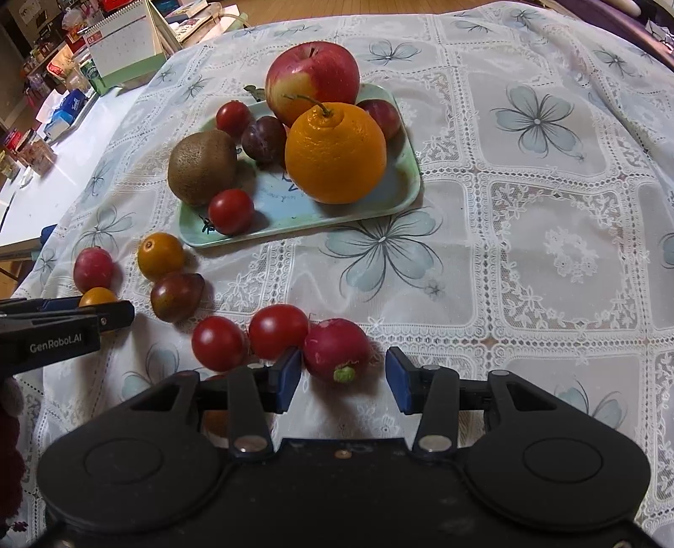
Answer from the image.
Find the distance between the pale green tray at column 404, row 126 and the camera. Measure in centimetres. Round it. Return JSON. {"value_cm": 24}
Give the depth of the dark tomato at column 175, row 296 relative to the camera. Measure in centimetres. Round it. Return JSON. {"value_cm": 19}
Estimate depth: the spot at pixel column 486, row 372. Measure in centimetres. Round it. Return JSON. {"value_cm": 16}
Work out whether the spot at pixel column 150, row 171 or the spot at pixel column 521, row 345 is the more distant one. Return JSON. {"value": "spot at pixel column 150, row 171"}
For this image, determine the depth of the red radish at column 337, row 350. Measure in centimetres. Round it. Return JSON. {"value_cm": 15}
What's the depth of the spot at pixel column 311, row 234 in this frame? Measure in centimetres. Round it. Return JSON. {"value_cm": 22}
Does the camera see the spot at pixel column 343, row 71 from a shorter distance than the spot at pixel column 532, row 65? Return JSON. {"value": true}
